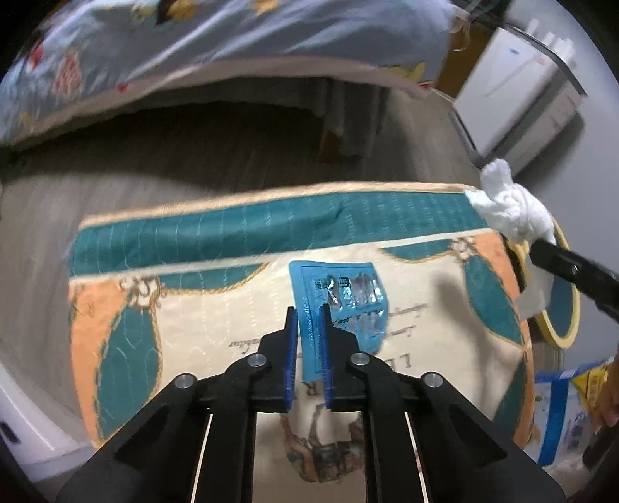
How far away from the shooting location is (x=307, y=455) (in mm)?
137

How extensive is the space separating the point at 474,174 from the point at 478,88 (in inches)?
15.56

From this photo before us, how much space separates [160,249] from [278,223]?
0.104m

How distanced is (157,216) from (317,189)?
5.93 inches

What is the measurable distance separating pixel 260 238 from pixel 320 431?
0.163 metres

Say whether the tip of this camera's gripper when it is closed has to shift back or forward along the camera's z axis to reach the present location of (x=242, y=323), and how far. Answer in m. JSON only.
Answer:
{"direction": "forward", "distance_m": 0.035}

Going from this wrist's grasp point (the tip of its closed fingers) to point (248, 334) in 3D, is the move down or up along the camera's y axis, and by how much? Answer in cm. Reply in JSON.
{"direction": "down", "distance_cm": 2.3}

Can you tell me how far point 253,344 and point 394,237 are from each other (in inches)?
6.22

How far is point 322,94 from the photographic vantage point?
34.2cm

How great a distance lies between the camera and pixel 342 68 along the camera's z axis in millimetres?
255

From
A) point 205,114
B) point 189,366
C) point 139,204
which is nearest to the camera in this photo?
point 189,366

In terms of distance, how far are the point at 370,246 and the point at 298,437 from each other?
0.175 m

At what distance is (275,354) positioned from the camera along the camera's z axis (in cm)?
8.3

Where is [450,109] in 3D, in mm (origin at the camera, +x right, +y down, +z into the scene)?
(701, -732, 871)

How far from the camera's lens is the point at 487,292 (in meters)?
0.213

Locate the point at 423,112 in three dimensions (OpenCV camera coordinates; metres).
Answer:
(0.473, -0.599, 0.778)

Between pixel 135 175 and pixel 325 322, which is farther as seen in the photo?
pixel 135 175

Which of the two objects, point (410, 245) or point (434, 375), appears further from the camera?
point (410, 245)

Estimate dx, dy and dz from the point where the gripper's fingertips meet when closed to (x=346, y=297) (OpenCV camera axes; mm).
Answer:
(22, -10, 8)

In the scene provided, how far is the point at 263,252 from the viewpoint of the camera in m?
0.190

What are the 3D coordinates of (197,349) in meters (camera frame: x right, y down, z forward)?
(-0.084, 0.071, 0.155)

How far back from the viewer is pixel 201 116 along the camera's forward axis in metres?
0.558

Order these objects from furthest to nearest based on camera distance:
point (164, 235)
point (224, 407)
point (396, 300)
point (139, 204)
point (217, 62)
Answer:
1. point (139, 204)
2. point (217, 62)
3. point (396, 300)
4. point (164, 235)
5. point (224, 407)

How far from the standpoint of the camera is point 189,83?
29.8 cm

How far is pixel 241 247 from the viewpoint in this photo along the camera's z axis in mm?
185

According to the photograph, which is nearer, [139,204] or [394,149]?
[139,204]

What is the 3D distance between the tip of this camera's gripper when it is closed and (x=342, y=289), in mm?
26
